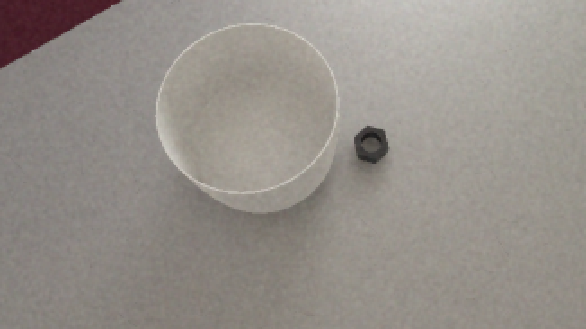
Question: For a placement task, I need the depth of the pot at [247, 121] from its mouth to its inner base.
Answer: 81 millimeters.

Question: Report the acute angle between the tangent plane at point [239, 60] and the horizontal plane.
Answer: 86 degrees.

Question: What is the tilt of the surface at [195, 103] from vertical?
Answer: 6 degrees.

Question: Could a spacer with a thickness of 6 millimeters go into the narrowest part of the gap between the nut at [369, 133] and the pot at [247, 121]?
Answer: Yes.

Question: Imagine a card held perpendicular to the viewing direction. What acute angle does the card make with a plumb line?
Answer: 73 degrees.

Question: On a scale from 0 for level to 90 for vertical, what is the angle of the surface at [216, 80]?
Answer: 84 degrees.

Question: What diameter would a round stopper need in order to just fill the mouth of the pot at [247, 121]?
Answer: 127 millimeters.

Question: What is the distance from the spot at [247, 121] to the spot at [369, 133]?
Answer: 103 millimeters.

